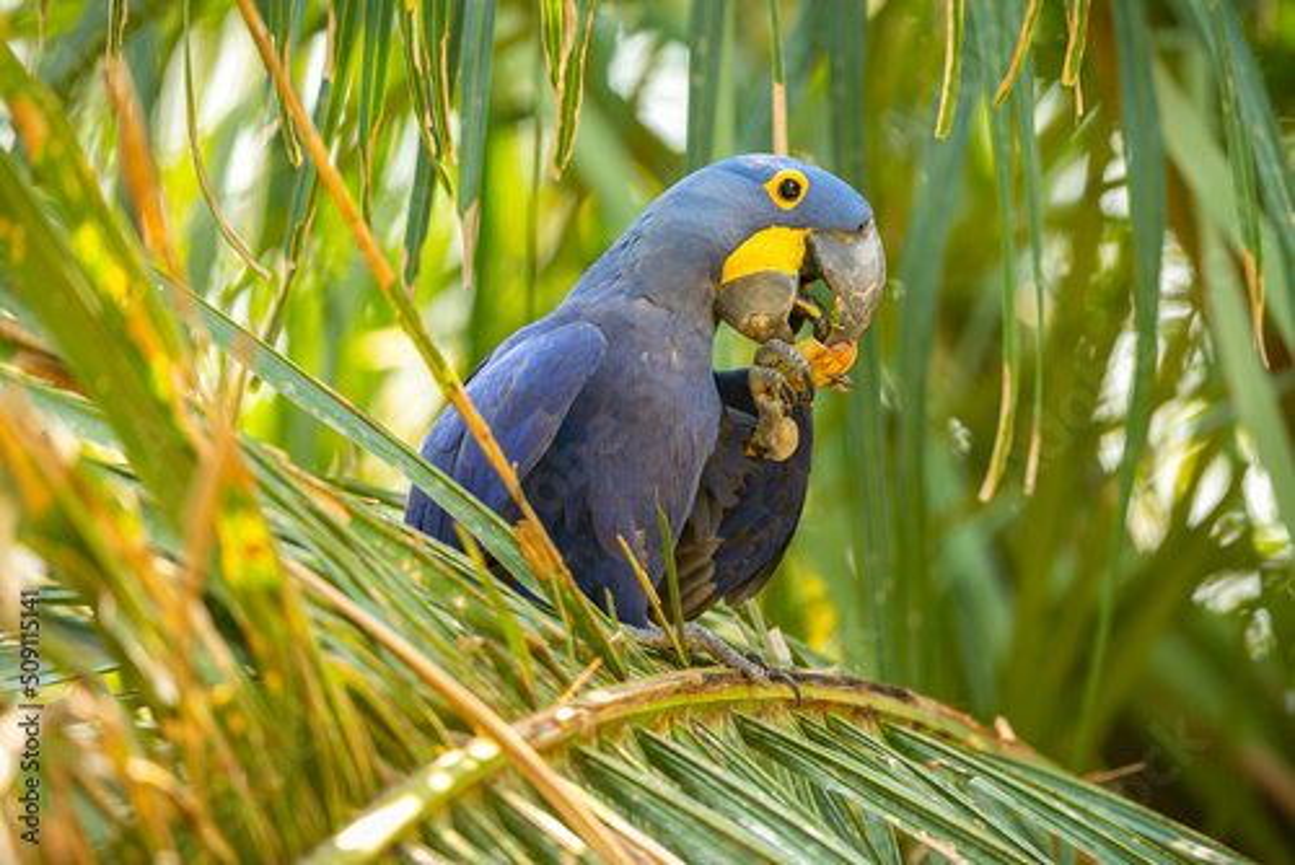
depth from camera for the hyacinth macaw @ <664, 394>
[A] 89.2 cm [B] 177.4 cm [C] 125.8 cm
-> C
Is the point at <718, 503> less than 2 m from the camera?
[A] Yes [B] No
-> A
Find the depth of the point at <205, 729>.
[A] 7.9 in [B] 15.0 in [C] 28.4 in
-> C
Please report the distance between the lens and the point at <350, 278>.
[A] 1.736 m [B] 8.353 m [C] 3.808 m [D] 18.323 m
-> A
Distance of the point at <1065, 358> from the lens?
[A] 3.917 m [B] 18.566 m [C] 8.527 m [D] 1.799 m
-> D
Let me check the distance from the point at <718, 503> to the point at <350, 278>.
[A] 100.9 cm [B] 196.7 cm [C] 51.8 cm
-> C
